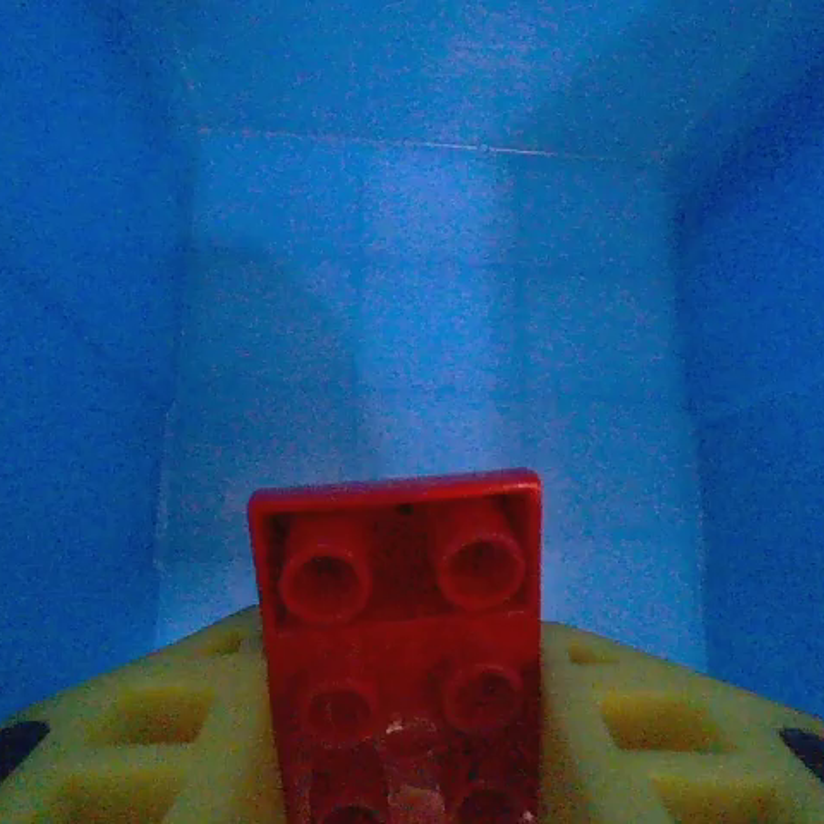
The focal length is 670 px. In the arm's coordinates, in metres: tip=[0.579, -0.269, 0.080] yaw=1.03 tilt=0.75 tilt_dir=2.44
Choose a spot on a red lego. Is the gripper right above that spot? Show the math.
Red lego: at (400, 644)
Spot straight below the gripper: (408, 656)
Error right in the image ≈ -0.003 m
Error up in the image ≈ 0.004 m
Image right, in the arm's axes = (cos(yaw), sin(yaw)) = (cos(1.03), sin(1.03)) = (0.515, 0.857)
Image up, in the arm's axes = (-sin(yaw), cos(yaw)) = (-0.857, 0.515)
Move = error right * image right + error up * image up = -0.003 * (0.515, 0.857) + 0.004 * (-0.857, 0.515) = (-0.005, -0.001) m
Target = tip + move = (0.579, -0.269) + (-0.005, -0.001) = (0.574, -0.270) m
Length of the move = sqrt((-0.005)^2 + (-0.001)^2) = 0.005 m
Lined up (within 0.02 m)? 0.005 < 0.02, so yes
